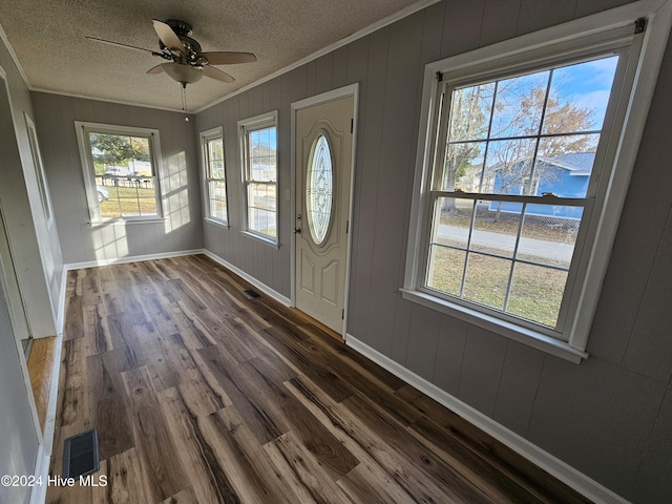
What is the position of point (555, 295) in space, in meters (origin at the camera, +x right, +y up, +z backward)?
(1.12, -0.22, -1.50)

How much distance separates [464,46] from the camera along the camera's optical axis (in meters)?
1.65

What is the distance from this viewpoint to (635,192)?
3.93 ft

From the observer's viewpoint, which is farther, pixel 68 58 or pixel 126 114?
pixel 126 114

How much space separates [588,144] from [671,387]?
1.07m

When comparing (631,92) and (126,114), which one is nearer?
(631,92)

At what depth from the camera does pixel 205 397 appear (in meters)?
2.00

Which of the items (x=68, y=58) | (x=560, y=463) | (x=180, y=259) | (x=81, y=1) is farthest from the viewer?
(x=180, y=259)

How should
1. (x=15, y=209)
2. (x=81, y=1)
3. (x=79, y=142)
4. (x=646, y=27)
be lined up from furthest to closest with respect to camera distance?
(x=79, y=142) → (x=15, y=209) → (x=81, y=1) → (x=646, y=27)

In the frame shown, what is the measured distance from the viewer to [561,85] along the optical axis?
140cm

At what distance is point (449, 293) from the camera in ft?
6.39

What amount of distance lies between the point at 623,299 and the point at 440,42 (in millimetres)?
1646

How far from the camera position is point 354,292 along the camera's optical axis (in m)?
2.59

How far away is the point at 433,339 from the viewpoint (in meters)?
2.01

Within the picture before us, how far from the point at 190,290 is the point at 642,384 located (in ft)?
13.5

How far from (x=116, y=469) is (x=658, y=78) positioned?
2946 millimetres

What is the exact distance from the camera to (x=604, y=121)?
1285mm

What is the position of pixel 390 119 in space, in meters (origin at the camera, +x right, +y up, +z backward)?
(0.38, 0.94, -2.07)

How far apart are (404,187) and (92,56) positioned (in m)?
3.16

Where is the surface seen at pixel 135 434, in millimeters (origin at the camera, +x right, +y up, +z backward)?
(-1151, -1048, -1690)

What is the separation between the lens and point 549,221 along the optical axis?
1481 millimetres

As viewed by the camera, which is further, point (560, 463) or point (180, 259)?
point (180, 259)

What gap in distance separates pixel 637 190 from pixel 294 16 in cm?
219
